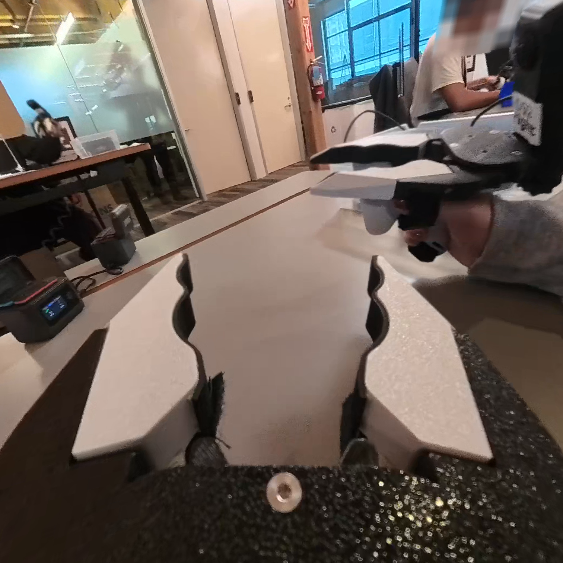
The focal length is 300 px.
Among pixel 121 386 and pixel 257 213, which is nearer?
pixel 121 386

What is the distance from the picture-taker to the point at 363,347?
24.4 cm

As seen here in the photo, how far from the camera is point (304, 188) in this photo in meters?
0.75

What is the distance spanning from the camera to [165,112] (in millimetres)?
3742

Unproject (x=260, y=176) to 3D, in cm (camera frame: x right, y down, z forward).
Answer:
(-34.0, -168.1, 479.8)

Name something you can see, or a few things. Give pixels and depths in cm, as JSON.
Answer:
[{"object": "grey table", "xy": [271, 228], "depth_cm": 53.9}, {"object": "small lit screen", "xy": [57, 307], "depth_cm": 36.8}, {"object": "grey sleeve", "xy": [561, 247], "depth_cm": 21.8}]

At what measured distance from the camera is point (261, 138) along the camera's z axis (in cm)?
471.3

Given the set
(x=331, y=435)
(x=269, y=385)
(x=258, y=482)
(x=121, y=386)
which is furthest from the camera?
(x=269, y=385)

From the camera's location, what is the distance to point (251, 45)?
4.24 metres

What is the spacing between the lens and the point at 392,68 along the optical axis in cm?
172.2

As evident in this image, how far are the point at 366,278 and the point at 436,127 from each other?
0.37 metres

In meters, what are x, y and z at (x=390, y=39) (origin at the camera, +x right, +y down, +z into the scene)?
(1.700, -3.767, 4.695)

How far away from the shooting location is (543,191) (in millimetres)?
241

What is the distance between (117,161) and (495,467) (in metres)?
1.86

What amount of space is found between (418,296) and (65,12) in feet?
14.57

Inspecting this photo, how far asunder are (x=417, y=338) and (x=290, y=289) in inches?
10.30

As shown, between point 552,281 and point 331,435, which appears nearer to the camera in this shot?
point 331,435

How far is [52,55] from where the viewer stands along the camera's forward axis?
116.30 inches
